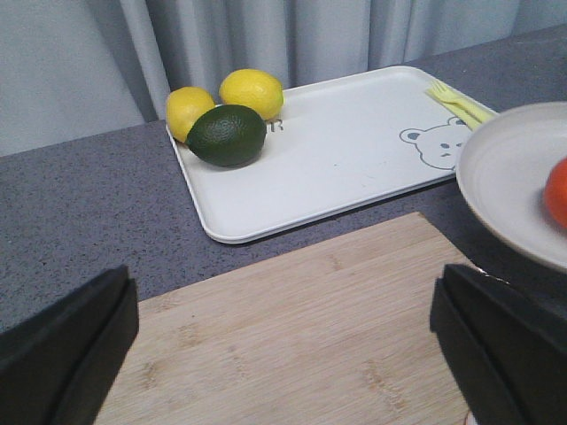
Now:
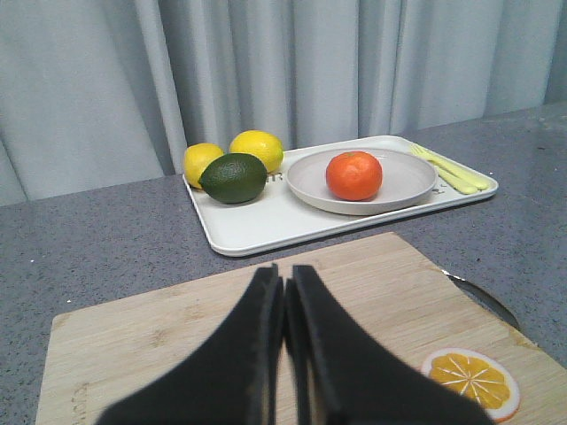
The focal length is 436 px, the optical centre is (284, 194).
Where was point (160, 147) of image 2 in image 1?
[137, 88]
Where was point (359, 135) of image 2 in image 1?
[369, 66]
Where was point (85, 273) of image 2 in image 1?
[59, 266]
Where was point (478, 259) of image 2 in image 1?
hidden
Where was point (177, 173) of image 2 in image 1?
[160, 119]
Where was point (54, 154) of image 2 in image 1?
[9, 104]
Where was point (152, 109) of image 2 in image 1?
[123, 42]
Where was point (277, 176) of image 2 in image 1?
[277, 124]
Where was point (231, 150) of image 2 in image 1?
[222, 94]
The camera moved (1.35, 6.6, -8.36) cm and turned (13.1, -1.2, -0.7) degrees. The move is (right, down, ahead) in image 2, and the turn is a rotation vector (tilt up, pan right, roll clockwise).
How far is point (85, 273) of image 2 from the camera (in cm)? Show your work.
Same point in image 1: (59, 266)
Lens distortion: small
With the camera's turn undone = (59, 266) rotated by (-13.1, 1.2, 0.7) degrees = (54, 370)
Shift in y = 370 − 273 = 97 px
Pixels from centre = 370 − 194 = 176 px
Depth = (focal length × move down − pixels from centre × move ahead) ÷ shift = (436 × 6.6 − 176 × (-8.36)) ÷ 97 = (2877.6 − (-1471.36)) ÷ 97 = 4348.96 ÷ 97 = 44.8 cm
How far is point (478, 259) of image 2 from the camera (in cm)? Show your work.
Same point in image 1: hidden, so can't triangulate
Depth by eye ≈ 43.3 cm
